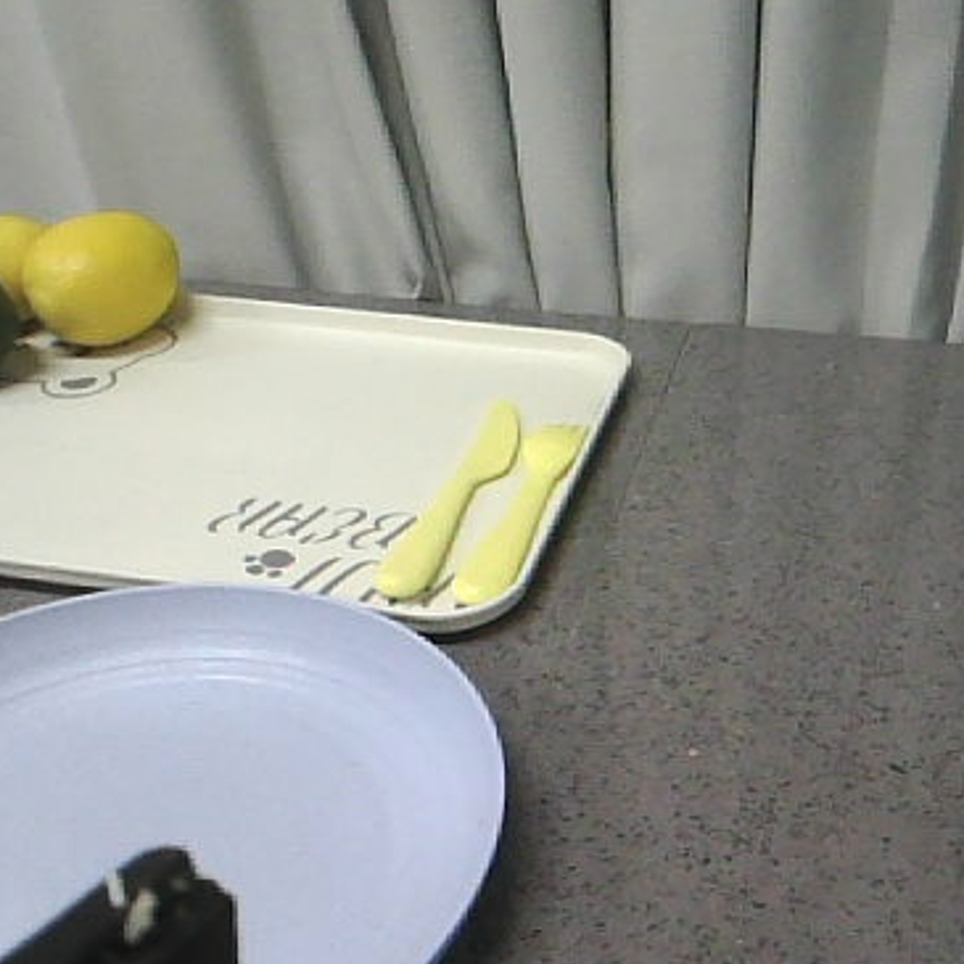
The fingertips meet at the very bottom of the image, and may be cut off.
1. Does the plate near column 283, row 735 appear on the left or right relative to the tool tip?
left
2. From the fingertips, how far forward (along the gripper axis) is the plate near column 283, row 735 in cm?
approximately 29.0 centimeters
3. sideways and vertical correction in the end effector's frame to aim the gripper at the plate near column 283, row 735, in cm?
11.7 centimeters left / 13.2 centimeters down
